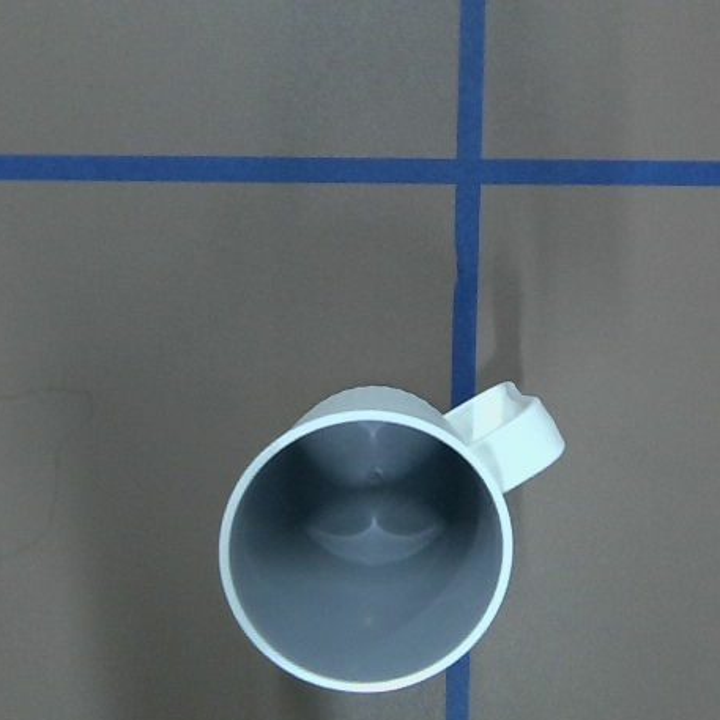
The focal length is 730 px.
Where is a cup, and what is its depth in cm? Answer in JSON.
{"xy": [366, 528], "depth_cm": 30.3}
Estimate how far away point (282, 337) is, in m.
0.30
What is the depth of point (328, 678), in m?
0.22
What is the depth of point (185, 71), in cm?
28.9
